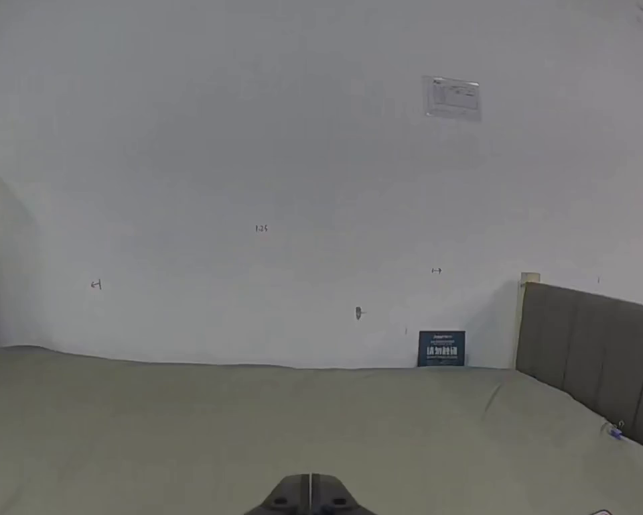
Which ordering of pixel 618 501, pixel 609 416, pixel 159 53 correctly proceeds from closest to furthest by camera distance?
pixel 618 501 → pixel 609 416 → pixel 159 53

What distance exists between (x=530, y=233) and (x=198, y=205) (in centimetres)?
120.9

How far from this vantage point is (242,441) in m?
0.690

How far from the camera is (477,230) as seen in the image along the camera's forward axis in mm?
1298

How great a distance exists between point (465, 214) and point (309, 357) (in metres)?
0.746

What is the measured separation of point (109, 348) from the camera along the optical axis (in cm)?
126.4

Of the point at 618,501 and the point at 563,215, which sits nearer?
the point at 618,501

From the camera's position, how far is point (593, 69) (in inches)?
51.30

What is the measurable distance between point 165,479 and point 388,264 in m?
0.972

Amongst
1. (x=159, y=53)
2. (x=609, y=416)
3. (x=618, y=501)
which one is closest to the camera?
(x=618, y=501)

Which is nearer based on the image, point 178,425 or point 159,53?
point 178,425

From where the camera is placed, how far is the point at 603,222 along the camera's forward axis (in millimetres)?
1314

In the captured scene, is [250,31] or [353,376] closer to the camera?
[353,376]

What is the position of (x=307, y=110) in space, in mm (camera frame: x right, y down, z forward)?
(-48, -514, 1274)

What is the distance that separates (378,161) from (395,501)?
3.468ft

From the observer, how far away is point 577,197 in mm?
1308

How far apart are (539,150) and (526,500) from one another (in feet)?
4.157

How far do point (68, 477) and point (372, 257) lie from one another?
1075mm

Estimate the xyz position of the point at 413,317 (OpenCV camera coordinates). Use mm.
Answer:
(323, 205, 1295)

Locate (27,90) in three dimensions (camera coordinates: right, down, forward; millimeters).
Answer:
(-1243, -774, 1232)

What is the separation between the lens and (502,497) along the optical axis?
487 mm

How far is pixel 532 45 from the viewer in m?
1.294

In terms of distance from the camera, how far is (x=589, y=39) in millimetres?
1301
